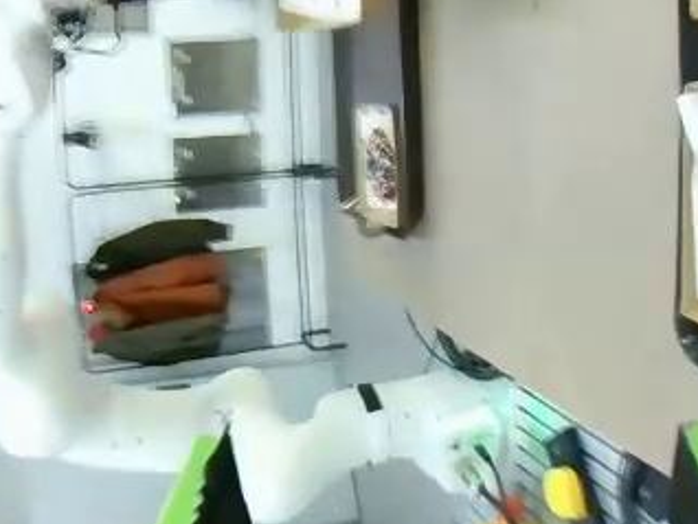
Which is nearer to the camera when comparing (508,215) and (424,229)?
(508,215)

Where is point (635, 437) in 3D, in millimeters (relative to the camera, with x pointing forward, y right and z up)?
(581, 219, -138)

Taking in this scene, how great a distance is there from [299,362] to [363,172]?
367.0 centimetres

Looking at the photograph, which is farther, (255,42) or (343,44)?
(255,42)

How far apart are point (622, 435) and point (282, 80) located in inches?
155.51

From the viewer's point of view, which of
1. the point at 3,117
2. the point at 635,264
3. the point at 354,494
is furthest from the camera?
the point at 354,494

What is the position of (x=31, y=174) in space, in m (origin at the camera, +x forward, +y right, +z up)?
(4.037, -1.706, 0.451)

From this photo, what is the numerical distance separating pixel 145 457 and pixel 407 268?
408 millimetres

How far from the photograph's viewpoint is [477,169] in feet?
2.599

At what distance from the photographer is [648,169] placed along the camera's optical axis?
532mm

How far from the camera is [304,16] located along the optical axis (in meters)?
0.659

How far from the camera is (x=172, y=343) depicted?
428.4 centimetres

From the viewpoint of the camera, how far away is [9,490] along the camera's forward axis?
4.258 meters

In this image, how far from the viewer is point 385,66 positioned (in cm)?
100.5

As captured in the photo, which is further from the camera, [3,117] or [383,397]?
[383,397]

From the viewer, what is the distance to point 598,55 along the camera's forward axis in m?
0.571

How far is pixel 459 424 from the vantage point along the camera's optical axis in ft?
3.599

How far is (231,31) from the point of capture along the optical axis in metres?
4.198

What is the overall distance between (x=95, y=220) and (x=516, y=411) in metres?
3.544

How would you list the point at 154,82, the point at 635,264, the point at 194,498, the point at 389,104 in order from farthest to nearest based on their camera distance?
1. the point at 154,82
2. the point at 389,104
3. the point at 635,264
4. the point at 194,498

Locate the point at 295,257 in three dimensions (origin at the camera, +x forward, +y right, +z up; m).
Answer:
(4.523, -0.307, 0.023)

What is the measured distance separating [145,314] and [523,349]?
3707 millimetres

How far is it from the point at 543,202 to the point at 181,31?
12.460 feet
